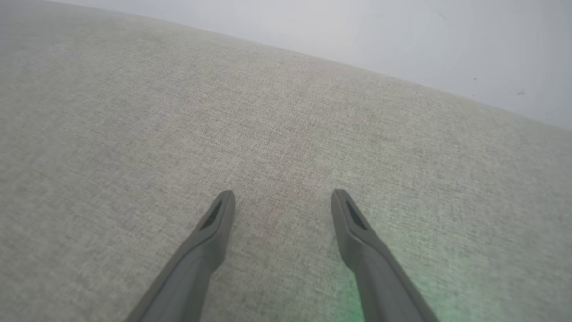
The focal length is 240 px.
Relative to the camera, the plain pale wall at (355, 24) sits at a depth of 0.343 m.
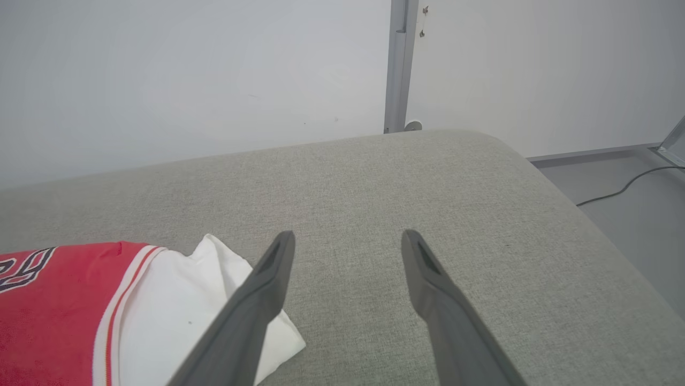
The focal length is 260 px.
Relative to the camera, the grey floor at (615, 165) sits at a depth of 0.830 m.
